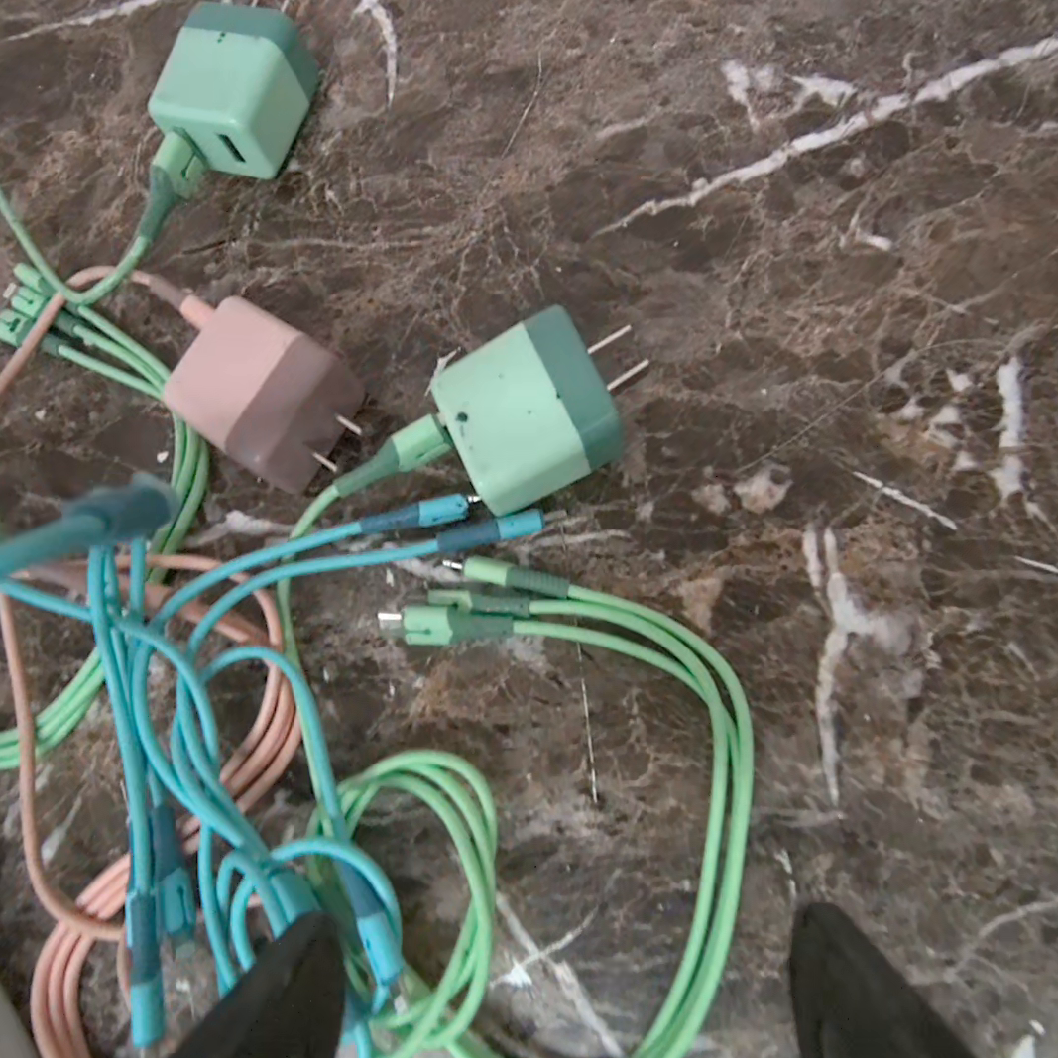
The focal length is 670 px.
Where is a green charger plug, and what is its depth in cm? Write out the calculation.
Location: (528, 412)
Opposite edges: (492, 340), (565, 485)
Apparent span = sqrt((565 - 492)^2 + (485 - 340)^2) = 162 px
Real span: about 4.4 cm
Distance = focal length * real span / apparent span = 670 * 4.4 / 162 = 18.2 cm
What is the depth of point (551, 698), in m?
0.193
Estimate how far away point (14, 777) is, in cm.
21.2
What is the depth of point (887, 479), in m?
0.191
